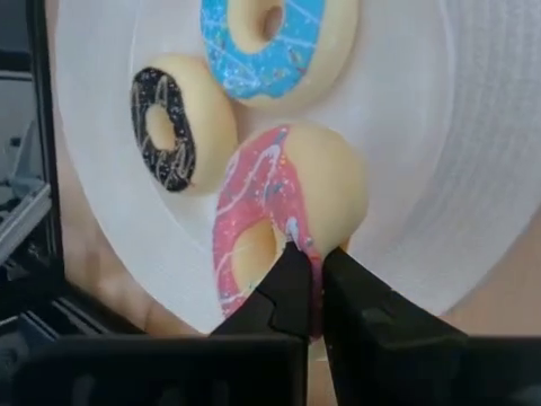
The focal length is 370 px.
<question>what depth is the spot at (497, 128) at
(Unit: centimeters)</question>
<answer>Around 14.6 cm.</answer>
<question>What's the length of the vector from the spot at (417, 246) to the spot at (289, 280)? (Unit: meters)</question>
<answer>Around 0.118 m.</answer>
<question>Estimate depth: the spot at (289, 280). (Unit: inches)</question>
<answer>Around 3.0 in.</answer>
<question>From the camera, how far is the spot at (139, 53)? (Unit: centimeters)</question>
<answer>Around 24.6 cm.</answer>
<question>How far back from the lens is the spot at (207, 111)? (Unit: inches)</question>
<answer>Around 7.0 in.</answer>
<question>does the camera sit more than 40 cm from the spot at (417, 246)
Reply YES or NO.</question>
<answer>NO.</answer>
